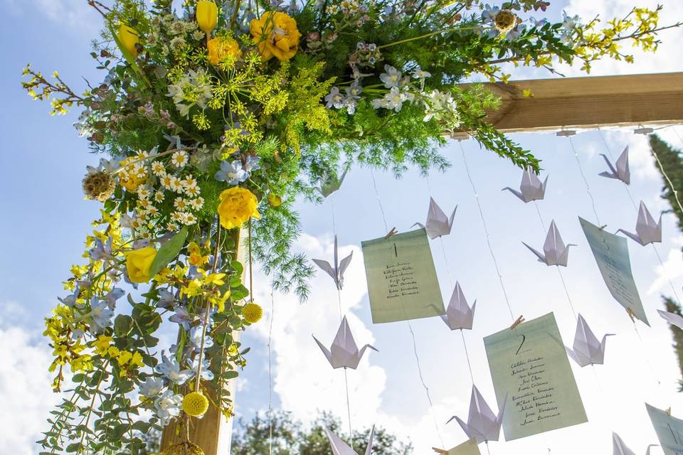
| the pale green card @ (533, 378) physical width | 14.3 cm |
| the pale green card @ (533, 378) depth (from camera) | 118.0 cm |
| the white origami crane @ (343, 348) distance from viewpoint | 118.8 cm |
